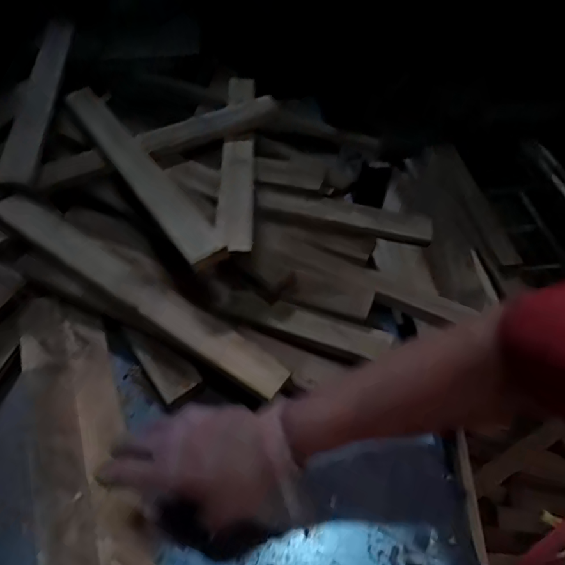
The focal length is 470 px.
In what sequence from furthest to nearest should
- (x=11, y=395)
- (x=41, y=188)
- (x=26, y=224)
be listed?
(x=41, y=188) → (x=26, y=224) → (x=11, y=395)

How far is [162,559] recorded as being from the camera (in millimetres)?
457

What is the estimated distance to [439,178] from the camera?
132.9 cm

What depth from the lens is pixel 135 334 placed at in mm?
611

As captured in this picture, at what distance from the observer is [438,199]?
1.129 m

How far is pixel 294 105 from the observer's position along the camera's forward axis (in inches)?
46.40

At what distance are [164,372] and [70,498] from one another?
6.55 inches

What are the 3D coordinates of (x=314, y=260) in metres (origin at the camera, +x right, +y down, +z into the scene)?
(0.047, -0.033, 0.692)

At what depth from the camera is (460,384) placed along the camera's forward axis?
0.370m

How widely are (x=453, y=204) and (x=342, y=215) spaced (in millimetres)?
522

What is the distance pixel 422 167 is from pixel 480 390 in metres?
1.090

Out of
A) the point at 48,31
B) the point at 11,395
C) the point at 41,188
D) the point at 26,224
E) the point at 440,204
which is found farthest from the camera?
the point at 440,204

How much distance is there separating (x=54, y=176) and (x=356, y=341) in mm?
545

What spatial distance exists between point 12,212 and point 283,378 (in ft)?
1.496

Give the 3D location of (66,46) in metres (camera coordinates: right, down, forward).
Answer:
(-0.414, -0.453, 0.895)

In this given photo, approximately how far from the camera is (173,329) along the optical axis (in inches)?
22.69

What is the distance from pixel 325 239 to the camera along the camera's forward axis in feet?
2.362

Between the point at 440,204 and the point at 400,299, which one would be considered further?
the point at 440,204

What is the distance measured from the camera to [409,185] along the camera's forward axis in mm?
1114

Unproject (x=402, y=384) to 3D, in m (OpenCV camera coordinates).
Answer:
(0.100, 0.085, 0.390)

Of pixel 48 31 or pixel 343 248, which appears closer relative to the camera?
pixel 343 248

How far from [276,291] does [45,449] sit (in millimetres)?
334

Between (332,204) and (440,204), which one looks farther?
(440,204)
